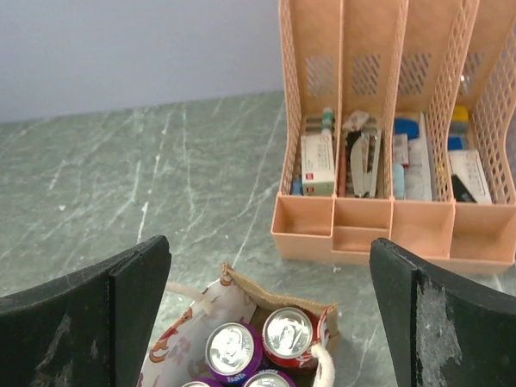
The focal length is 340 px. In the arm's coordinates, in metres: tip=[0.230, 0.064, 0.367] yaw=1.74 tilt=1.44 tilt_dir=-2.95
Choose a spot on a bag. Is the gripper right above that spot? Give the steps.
Bag: at (191, 338)
Spot straight below the gripper: (315, 340)
Error right in the picture ≈ -0.142 m
Error up in the picture ≈ 0.008 m
Picture right, in the arm's axes = (cos(yaw), sin(yaw)) = (cos(1.74), sin(1.74)) = (-0.168, 0.986)
Picture up, in the arm's axes = (-sin(yaw), cos(yaw)) = (-0.986, -0.168)
Move = error right × picture right + error up × picture up = -0.142 × (-0.168, 0.986) + 0.008 × (-0.986, -0.168) = (0.016, -0.141) m
New position = tip + move = (0.230, 0.064) + (0.016, -0.141) = (0.246, -0.077) m
Distance to move = √(0.016² + (-0.141)²) = 0.142 m
Lined up (within 0.02 m)? 0.142 ≥ 0.02, so no
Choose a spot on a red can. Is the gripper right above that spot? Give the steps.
Red can: at (289, 333)
Spot straight below the gripper: (315, 340)
Error right in the picture ≈ -0.028 m
Error up in the picture ≈ 0.008 m
Picture right, in the arm's axes = (cos(yaw), sin(yaw)) = (cos(1.74), sin(1.74)) = (-0.168, 0.986)
Picture up, in the arm's axes = (-sin(yaw), cos(yaw)) = (-0.986, -0.168)
Move = error right × picture right + error up × picture up = -0.028 × (-0.168, 0.986) + 0.008 × (-0.986, -0.168) = (-0.003, -0.029) m
New position = tip + move = (0.230, 0.064) + (-0.003, -0.029) = (0.227, 0.035) m
Distance to move = √((-0.003)² + (-0.029)²) = 0.029 m
Lined up (within 0.02 m)? 0.029 ≥ 0.02, so no
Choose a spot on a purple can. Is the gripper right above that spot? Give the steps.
Purple can: at (231, 347)
Spot straight below the gripper: (315, 340)
Error right in the picture ≈ -0.091 m
Error up in the picture ≈ -0.005 m
Picture right, in the arm's axes = (cos(yaw), sin(yaw)) = (cos(1.74), sin(1.74)) = (-0.168, 0.986)
Picture up, in the arm's axes = (-sin(yaw), cos(yaw)) = (-0.986, -0.168)
Move = error right × picture right + error up × picture up = -0.091 × (-0.168, 0.986) + (-0.005) × (-0.986, -0.168) = (0.020, -0.089) m
New position = tip + move = (0.230, 0.064) + (0.020, -0.089) = (0.250, -0.025) m
Distance to move = √(0.020² + (-0.089)²) = 0.091 m
Lined up (within 0.02 m)? 0.091 ≥ 0.02, so no
